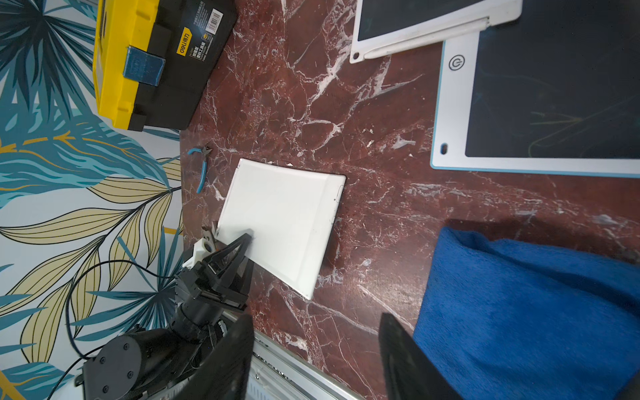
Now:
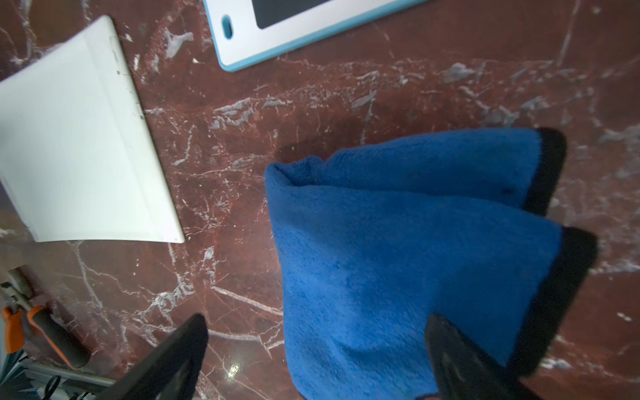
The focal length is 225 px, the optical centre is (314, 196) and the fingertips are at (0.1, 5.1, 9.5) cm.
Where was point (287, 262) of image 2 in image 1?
[437, 289]
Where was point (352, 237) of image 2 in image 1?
[505, 289]
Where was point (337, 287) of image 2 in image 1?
[481, 315]
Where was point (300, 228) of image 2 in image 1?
[460, 272]
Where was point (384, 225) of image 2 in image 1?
[530, 291]
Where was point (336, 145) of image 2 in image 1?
[496, 231]
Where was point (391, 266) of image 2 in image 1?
[526, 317]
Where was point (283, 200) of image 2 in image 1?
[457, 252]
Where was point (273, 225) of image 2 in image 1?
[434, 262]
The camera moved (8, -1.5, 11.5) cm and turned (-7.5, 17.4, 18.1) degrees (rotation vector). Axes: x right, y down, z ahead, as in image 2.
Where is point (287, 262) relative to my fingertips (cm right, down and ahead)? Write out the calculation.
In image 1: (437, 289)
Lens distortion: small
With the camera's turn undone = (437, 289) rotated by (7.5, -17.4, -18.1) degrees = (372, 222)
Disparity in x = 372 - 287 = 85 px
Pixels from centre = 372 - 314 = 58 px
Depth = (focal length · move right - pixels from centre · move ahead) / disparity = (225 · 8 - 58 · 11.5) / 85 = (1800 - 667) / 85 = 1133 / 85 = 13.3 cm
Right of the camera ≈ -1.6 cm
Down from the camera ≈ 3.6 cm
From the fingertips = (right, down, depth) - fingertips = (-1.6, 3.6, 13.3) - (0.1, 5.1, 9.5) = (-1.7, -1.5, 3.8) cm
Between the fingers? no
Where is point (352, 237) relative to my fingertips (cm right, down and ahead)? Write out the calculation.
In image 1: (505, 289)
Lens distortion: small
With the camera's turn undone = (505, 289) rotated by (7.5, -17.4, -18.1) degrees = (417, 202)
Disparity in x = 417 - 352 = 65 px
Pixels from centre = 417 - 314 = 103 px
Depth = (focal length · move right - pixels from centre · move ahead) / disparity = (225 · 8 - 103 · 11.5) / 65 = (1800 - 1184.5) / 65 = 615.5 / 65 = 9.5 cm
Right of the camera = (x - centre x) · depth / focal length = (352 - 314) · 9.5 / 225 = 1.6 cm
Down from the camera = (y - centre y) · depth / focal length = (237 - 196) · 9.5 / 225 = 1.7 cm
From the fingertips = (right, down, depth) - fingertips = (1.6, 1.7, 9.5) - (0.1, 5.1, 9.5) = (1.5, -3.4, 0.0) cm
Between the fingers? no
